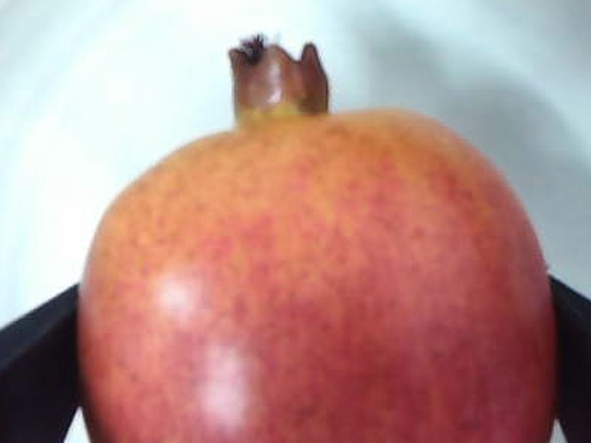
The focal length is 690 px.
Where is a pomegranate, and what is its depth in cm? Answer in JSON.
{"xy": [317, 325], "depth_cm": 8.3}
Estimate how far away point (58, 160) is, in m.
0.170
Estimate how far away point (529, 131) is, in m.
0.156
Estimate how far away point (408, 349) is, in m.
0.084
